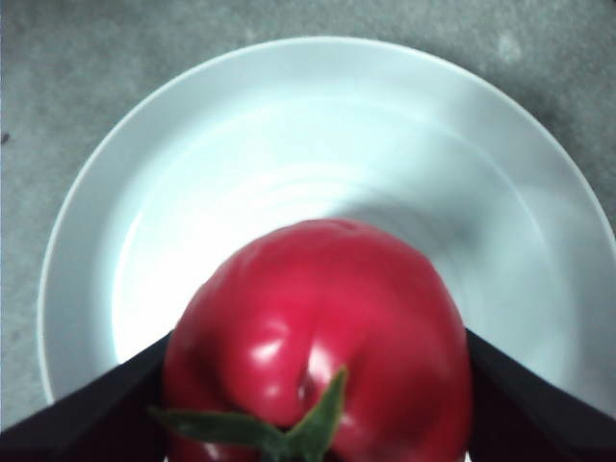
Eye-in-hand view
Point (x=512, y=300) is how far from the camera? [m]
Roughly 0.142 m

how far point (x=512, y=300) from point (x=383, y=315)
[m]
Roughly 0.084 m

Q: distance between point (x=402, y=89) and point (x=226, y=427)? [m]
Roughly 0.114 m

Could you estimate how far point (x=402, y=89) is from the camera? [m]
Roughly 0.141 m

What is the distance between the camera and point (x=595, y=403)? [m]
Roughly 0.130 m

distance camera point (x=346, y=417)
[m]
Roughly 0.070 m

How far is point (x=226, y=427) from where the picture was taken? [m]
Roughly 0.066 m

How far away from the viewer does point (x=383, y=315) sit? [m]
Roughly 0.077 m

